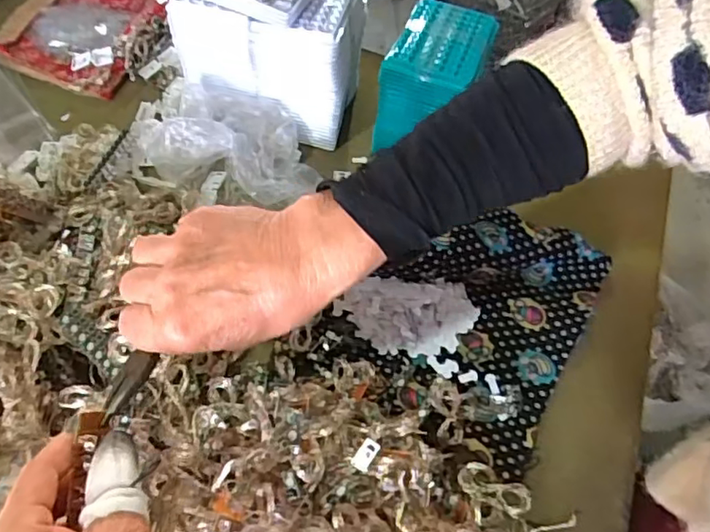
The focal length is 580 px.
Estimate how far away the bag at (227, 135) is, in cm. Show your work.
Edges: (134, 133), (322, 179)
True size ≈ 21.0 cm
Size in the image = sqrt((322 - 134)^2 + (179 - 133)^2) = 194 px
Depth = focal length * true size / size in the image = 580 * 21.0 / 194 = 62.8 cm
